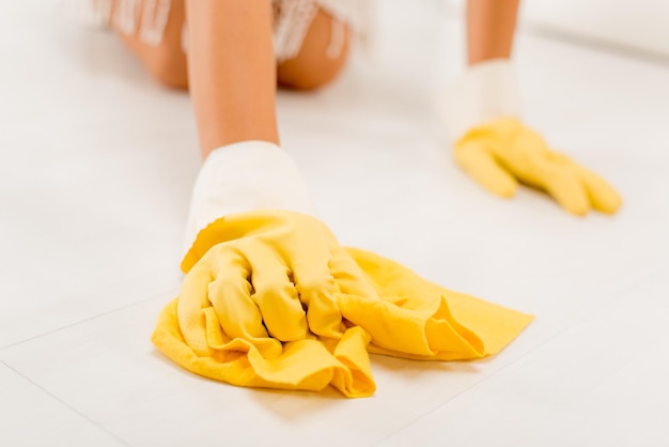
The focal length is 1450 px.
Which object has the greater depth, the yellow cloth near [312, 310] or the spot at pixel [24, 217]? spot at pixel [24, 217]
Work out how far the spot at pixel [579, 293] is from the camera's viewpoint. Give it in m. Round it. Digits only. 1.5
Give me the depth of the spot at pixel [406, 154]. Give it in m. Round it. Digits only. 1.9
What is the depth value of the spot at pixel [112, 160], in m? Round it. Digits only. 1.7
Tell me how far it is between the spot at pixel [579, 293] and the yellow cloth near [312, 310]. Give it in m. Round it. Digits only. 0.3
how far away is the spot at pixel [406, 154] from the spot at pixel [112, 160]
Give it in m. Round it. Digits only. 0.4
